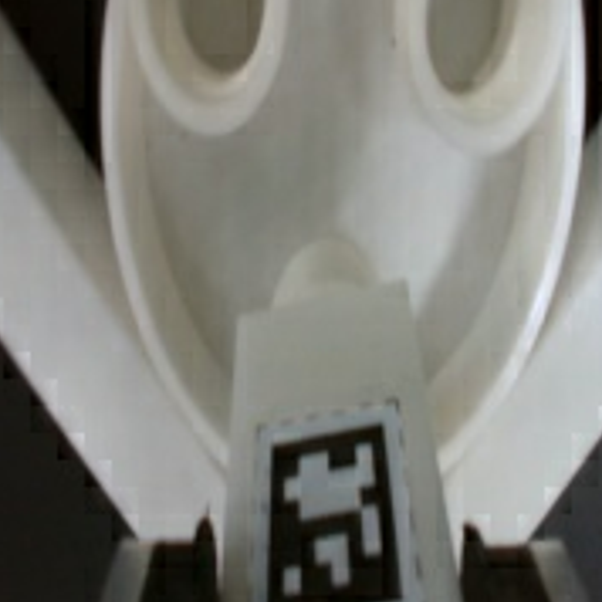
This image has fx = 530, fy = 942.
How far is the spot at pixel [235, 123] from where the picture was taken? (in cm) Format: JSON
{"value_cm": 11.4}
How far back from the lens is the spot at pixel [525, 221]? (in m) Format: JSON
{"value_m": 0.125}
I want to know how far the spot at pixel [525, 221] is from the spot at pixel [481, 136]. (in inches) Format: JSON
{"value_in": 0.8}
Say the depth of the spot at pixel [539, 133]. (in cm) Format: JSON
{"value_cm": 12.1}
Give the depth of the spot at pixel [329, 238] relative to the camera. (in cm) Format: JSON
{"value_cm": 13.8}
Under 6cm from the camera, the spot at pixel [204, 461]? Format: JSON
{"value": false}
